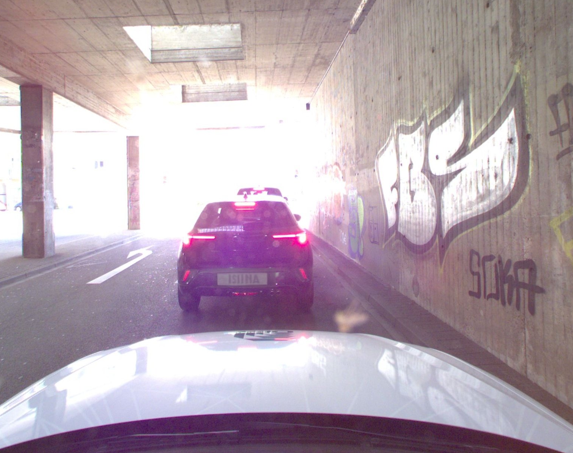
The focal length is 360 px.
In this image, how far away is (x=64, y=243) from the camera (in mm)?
10975

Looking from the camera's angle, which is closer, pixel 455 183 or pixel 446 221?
pixel 455 183

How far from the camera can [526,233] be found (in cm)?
293

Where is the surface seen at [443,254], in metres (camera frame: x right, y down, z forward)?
(1.71, 0.29, 4.20)

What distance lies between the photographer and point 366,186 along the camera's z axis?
6845 millimetres

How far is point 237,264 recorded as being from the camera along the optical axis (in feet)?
14.4

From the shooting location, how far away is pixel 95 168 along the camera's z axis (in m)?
48.3

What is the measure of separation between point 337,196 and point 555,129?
6.79 m

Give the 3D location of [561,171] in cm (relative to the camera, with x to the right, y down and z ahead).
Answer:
(184, -38, 258)

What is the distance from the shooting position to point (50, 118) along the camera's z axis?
8.19m

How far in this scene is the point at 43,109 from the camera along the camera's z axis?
314 inches

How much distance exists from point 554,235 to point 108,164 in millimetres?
50646

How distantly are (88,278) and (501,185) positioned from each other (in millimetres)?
6660

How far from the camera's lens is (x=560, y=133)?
2.55m

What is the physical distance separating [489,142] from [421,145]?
4.39ft

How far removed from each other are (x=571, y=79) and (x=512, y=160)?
708 millimetres

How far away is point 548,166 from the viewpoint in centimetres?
267

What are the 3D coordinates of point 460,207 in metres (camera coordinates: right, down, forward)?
(1.74, -0.21, 3.81)

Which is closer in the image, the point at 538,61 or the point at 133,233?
the point at 538,61

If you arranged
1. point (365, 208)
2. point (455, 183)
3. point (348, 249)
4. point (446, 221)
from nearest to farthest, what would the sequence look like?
1. point (455, 183)
2. point (446, 221)
3. point (365, 208)
4. point (348, 249)

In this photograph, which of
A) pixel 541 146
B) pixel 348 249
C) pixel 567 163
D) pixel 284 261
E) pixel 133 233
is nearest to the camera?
pixel 567 163

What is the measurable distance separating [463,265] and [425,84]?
2.12 metres

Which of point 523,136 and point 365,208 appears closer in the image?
point 523,136
